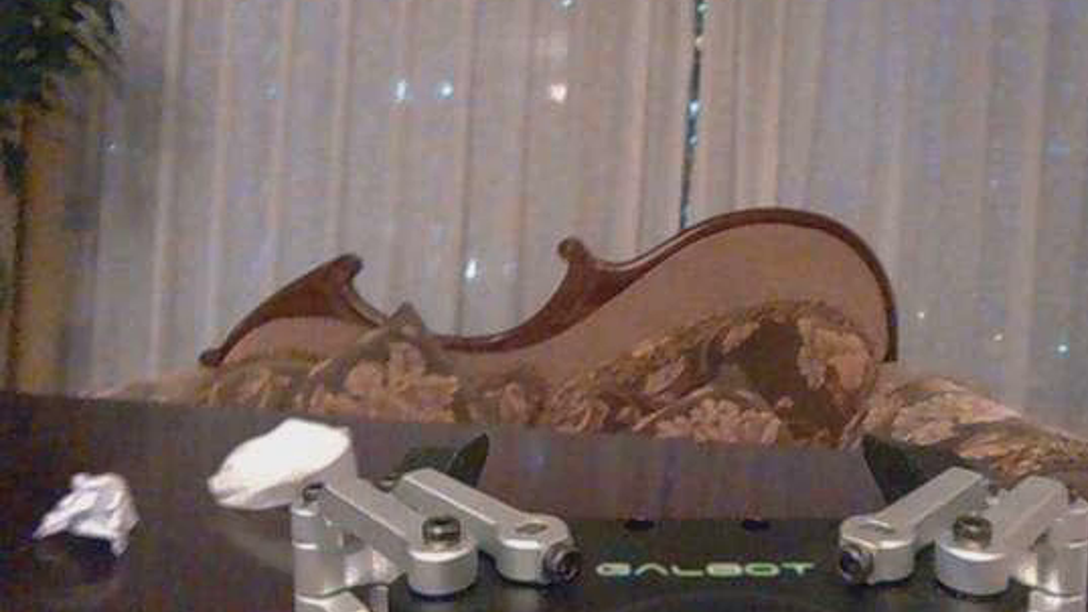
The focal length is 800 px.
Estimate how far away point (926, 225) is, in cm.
264.0
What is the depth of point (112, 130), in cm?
258.9
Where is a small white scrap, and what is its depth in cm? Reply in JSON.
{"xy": [272, 465], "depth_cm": 48.1}
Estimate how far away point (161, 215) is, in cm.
259.6
